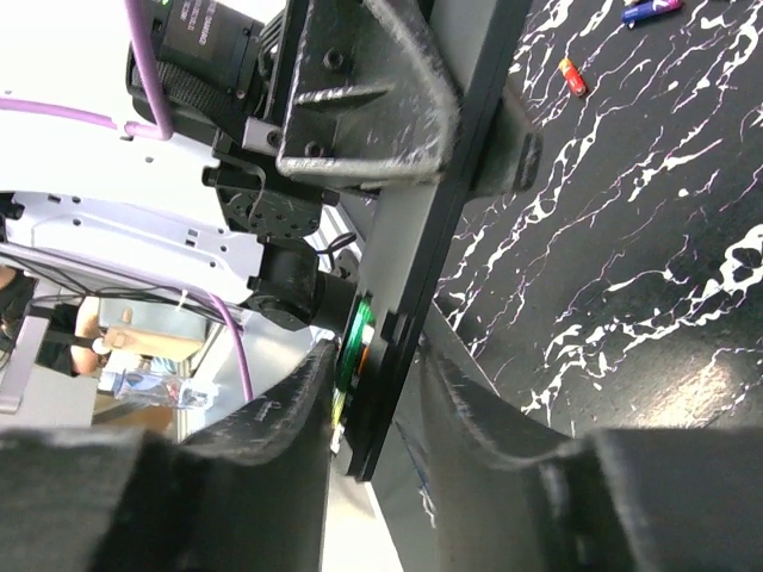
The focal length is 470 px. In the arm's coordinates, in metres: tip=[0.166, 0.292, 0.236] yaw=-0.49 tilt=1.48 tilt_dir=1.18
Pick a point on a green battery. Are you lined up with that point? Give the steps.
Green battery: at (354, 343)
Going straight down, the gripper lands at: (380, 351)
Gap right in the picture: about 0.005 m, ignoring height (the point only appears left of the landing spot because of the viewpoint)
Gap up in the picture: about -0.004 m
Picture right, in the arm's axes = (cos(yaw), sin(yaw)) = (cos(-0.49), sin(-0.49)) = (0.882, -0.471)
Picture up, in the arm's axes = (-sin(yaw), cos(yaw)) = (0.471, 0.882)
Move = gap right * picture right + gap up * picture up = 0.005 * (0.882, -0.471) + (-0.004) * (0.471, 0.882) = (0.003, -0.006) m
Goal = tip + move = (0.166, 0.292) + (0.003, -0.006) = (0.169, 0.286) m
Length of the move = sqrt(0.003^2 + (-0.006)^2) = 0.007 m
Lined up (within 0.02 m)? 0.007 < 0.02, so yes
